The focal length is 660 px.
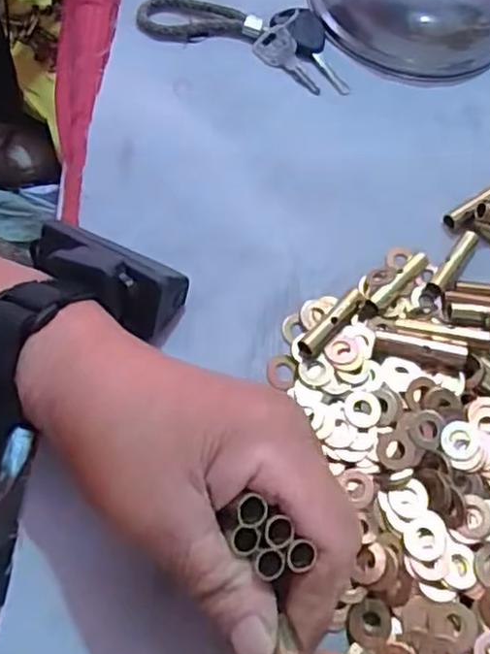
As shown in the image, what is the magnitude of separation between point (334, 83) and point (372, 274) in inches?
5.26

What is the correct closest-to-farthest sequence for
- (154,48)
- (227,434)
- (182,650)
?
(227,434) < (182,650) < (154,48)

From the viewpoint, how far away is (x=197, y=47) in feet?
1.267

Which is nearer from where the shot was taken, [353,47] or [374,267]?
[374,267]

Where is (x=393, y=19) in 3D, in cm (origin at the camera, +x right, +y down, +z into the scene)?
(9.5, -19.5, 38.8)

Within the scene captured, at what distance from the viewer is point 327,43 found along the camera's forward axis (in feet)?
1.301

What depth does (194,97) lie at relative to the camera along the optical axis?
0.369 m

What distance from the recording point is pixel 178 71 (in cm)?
37.7

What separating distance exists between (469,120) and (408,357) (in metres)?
0.168

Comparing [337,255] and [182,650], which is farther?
[337,255]

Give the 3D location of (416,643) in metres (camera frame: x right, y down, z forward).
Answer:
(0.067, 0.120, 0.277)

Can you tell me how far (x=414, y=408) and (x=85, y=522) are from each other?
5.89 inches

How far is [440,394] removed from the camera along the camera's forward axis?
30.7cm

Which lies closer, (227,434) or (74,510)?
(227,434)

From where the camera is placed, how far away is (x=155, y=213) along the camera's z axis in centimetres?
33.9

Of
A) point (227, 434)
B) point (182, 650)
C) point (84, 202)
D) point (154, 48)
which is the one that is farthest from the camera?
point (154, 48)

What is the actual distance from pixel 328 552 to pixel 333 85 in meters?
0.276

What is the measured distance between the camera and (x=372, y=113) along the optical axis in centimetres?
38.1

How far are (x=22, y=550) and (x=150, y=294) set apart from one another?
0.113 metres

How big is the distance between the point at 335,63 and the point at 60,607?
1.051ft

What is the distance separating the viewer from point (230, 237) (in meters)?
0.340

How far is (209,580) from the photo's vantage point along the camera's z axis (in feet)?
0.746

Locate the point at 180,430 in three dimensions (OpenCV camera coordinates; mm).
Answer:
(-21, 33, 227)
